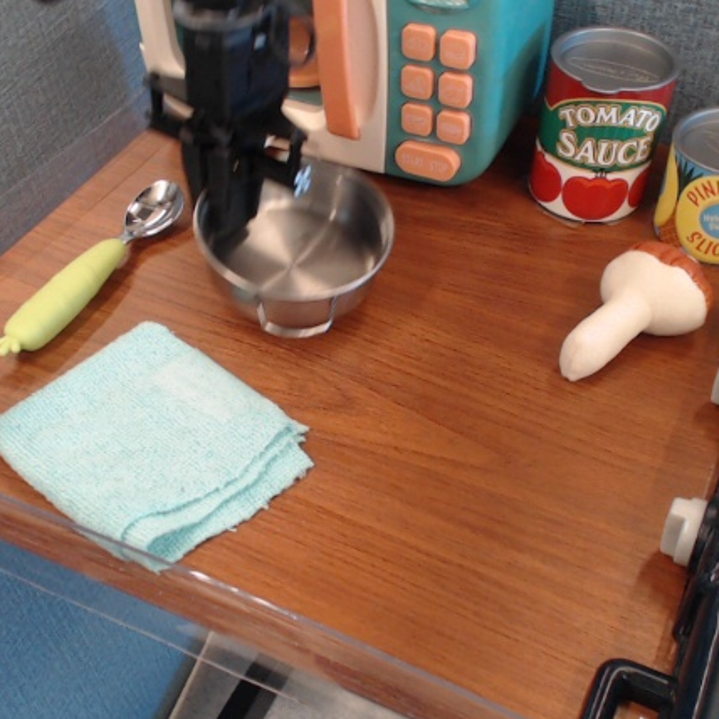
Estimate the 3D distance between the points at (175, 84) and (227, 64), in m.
0.06
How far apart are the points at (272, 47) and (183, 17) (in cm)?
4.6
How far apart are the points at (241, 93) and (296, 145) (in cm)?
3.7
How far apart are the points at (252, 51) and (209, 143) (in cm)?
5.4
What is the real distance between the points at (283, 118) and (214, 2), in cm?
6.0
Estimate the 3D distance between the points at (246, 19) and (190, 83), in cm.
4.4
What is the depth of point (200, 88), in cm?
48.2
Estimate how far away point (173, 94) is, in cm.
50.2
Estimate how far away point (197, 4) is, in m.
0.45
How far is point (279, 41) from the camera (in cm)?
48.7
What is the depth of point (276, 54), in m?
0.49
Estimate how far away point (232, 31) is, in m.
0.45
